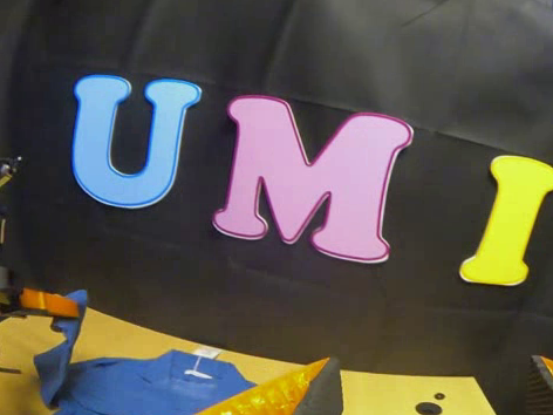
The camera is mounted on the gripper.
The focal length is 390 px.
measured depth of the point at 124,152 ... 81 centimeters
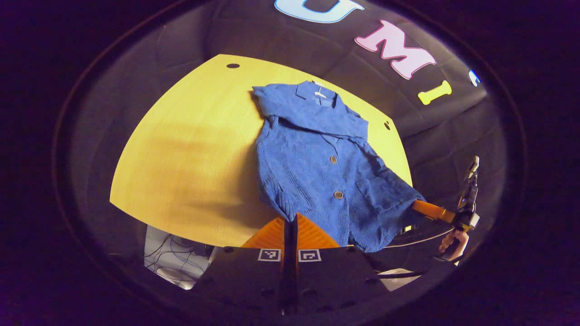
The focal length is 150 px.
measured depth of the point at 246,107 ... 36 centimeters
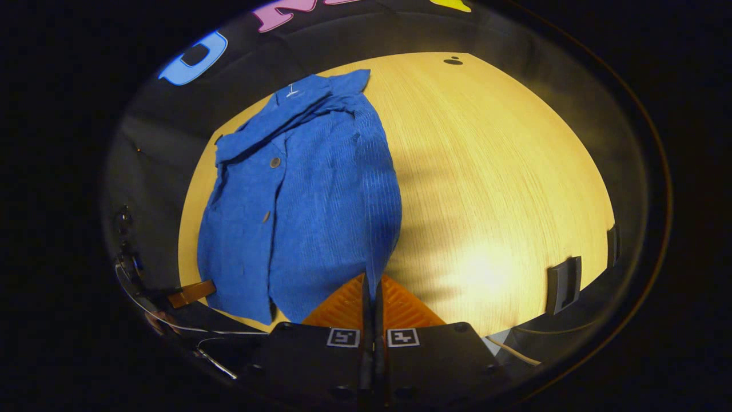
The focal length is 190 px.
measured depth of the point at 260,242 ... 22 centimeters
